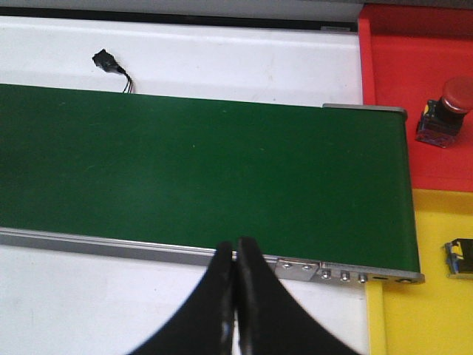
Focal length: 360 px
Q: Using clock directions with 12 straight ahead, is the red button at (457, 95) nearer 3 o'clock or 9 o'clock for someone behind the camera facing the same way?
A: 3 o'clock.
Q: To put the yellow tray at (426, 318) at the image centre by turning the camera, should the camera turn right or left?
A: Right.
